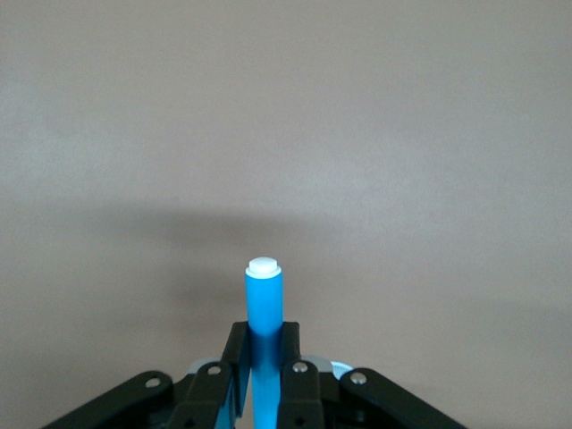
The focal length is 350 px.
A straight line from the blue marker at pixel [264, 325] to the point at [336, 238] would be 232 mm long.
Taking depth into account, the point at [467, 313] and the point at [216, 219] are 288 mm apart.
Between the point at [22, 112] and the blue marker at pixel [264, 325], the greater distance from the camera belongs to the point at [22, 112].
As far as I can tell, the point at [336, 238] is 372 mm from the camera.
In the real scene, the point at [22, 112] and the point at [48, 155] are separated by 57 mm, point to point.
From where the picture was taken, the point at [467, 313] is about 368 mm away.
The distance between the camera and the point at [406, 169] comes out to 368 mm.
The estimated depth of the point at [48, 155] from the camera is 381 mm.
